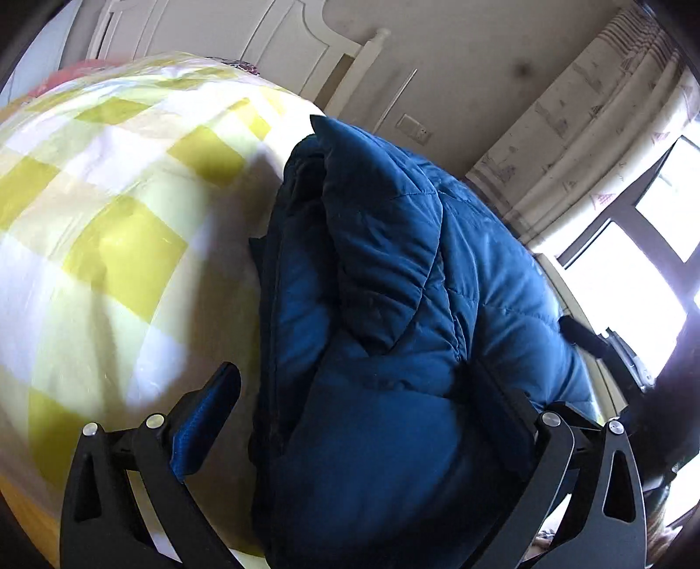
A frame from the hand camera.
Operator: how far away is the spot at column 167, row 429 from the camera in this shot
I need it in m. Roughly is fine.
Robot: Its depth is about 0.06 meters.
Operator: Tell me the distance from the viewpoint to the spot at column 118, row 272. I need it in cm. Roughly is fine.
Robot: It's roughly 11 centimeters from the lens.
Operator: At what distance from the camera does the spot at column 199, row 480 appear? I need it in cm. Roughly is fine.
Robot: I'd estimate 9 centimeters.
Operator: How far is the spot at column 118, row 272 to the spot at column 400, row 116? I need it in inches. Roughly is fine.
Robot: The distance is about 50 inches.
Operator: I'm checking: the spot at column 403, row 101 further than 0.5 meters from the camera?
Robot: Yes.
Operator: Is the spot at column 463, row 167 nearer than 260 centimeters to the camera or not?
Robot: Yes.
